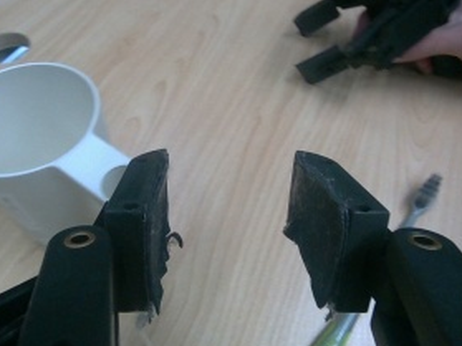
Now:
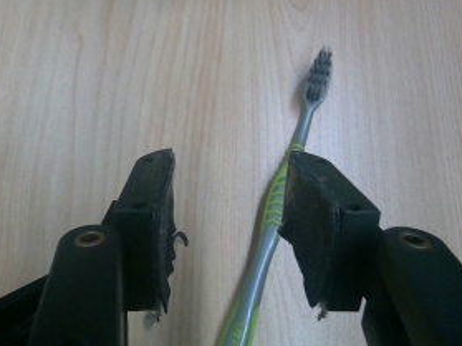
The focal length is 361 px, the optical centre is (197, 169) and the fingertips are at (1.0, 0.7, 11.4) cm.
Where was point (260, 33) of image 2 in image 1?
[386, 153]
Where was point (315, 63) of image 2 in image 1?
[427, 181]
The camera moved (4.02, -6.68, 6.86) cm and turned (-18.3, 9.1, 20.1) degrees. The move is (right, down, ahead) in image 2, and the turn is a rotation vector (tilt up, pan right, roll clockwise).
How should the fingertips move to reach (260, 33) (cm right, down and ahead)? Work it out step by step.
Same point in image 1: (386, 153)
Lens distortion: small
Corrected for the turn = (386, 153) rotated by (18.3, -9.1, -20.1) degrees = (295, -19)
Parallax in y = -19 − 33 = -52 px
Pixels from centre = -19 − 169 = -188 px
Depth = (focal length × move down − pixels from centre × move ahead) ÷ parallax = (361 × (-6.68) − (-188) × 6.86) ÷ (-52) = (-2411.48 − (-1289.68)) ÷ (-52) = -1121.8 ÷ (-52) = 21.6 cm
Right of the camera = (x − centre x) × depth ÷ focal length = (260 − 197) × 21.6 ÷ 361 = 3.8 cm
Down from the camera = (y − centre y) × depth ÷ focal length = (33 − 169) × 21.6 ÷ 361 = -8.1 cm
Offset = (right, down, depth) − fingertips = (3.8, -8.1, 21.6) − (1.0, 0.7, 11.4) = (2.8, -8.8, 10.2) cm
Between the fingers? no
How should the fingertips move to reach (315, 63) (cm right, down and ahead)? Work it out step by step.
Same point in image 1: (427, 181)
Lens distortion: small
Corrected for the turn = (427, 181) rotated by (18.3, -9.1, -20.1) degrees = (338, -2)
Parallax in y = -2 − 63 = -65 px
Pixels from centre = -2 − 169 = -171 px
Depth = (focal length × move down − pixels from centre × move ahead) ÷ parallax = (361 × (-6.68) − (-171) × 6.86) ÷ (-65) = (-2411.48 − (-1173.06)) ÷ (-65) = -1238.42 ÷ (-65) = 19.1 cm
Right of the camera = (x − centre x) × depth ÷ focal length = (315 − 197) × 19.1 ÷ 361 = 6.2 cm
Down from the camera = (y − centre y) × depth ÷ focal length = (63 − 169) × 19.1 ÷ 361 = -5.6 cm
Offset = (right, down, depth) − fingertips = (6.2, -5.6, 19.1) − (1.0, 0.7, 11.4) = (5.2, -6.3, 7.7) cm
Between the fingers? no
